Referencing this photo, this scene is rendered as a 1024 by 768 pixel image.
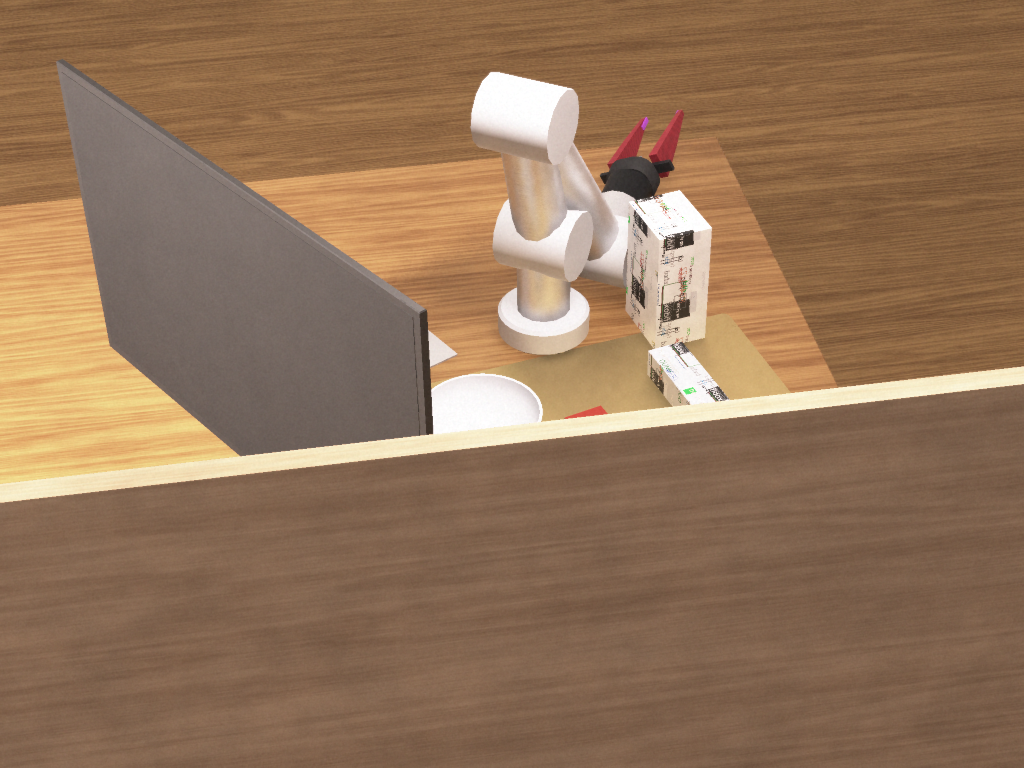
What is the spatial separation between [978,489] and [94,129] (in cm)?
95.1

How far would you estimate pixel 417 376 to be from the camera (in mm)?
1544

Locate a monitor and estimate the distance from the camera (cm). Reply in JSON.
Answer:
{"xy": [238, 295], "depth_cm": 174.6}

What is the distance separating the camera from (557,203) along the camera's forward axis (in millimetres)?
2059

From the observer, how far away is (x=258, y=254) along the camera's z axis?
1675 mm

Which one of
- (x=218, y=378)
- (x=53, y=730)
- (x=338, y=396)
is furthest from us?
(x=218, y=378)

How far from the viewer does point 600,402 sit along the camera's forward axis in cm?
210.4

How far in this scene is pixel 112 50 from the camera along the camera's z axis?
4488mm

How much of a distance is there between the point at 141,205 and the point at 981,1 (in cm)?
329.5

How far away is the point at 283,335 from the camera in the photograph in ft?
5.60

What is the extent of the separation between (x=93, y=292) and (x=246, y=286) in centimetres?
63.0

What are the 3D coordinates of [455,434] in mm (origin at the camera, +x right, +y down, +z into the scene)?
(-40, 36, 1312)

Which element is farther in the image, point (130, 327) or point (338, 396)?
point (130, 327)

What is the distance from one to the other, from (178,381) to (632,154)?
2.409 ft

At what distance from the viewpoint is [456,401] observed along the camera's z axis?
6.829 feet

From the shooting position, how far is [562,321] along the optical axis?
216.9 cm

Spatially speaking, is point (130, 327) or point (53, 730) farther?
point (130, 327)

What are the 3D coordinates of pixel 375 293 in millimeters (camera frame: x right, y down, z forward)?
(-115, -76, 1537)
